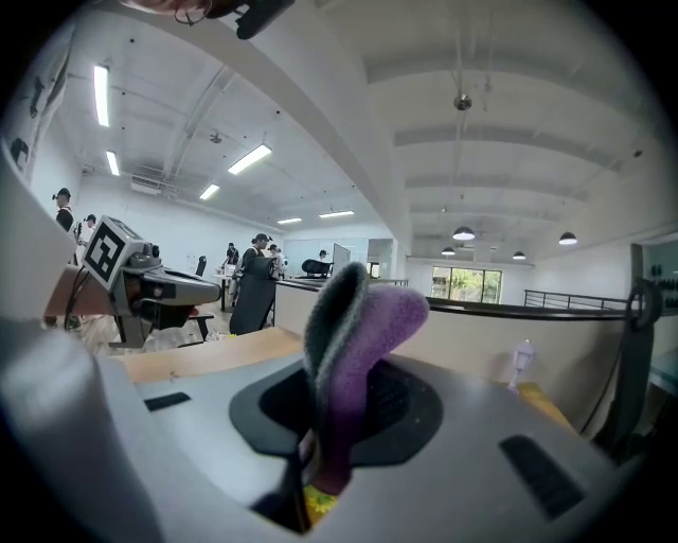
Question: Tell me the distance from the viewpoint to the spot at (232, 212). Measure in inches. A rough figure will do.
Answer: about 194 inches

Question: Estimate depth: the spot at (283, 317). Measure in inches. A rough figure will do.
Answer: about 32 inches

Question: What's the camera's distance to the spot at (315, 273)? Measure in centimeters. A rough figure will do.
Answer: about 148 centimeters

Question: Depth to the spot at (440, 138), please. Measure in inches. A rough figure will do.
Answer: about 83 inches

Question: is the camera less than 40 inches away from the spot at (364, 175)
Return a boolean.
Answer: false

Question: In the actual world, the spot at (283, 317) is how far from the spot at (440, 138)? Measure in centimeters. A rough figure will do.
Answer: about 361 centimeters

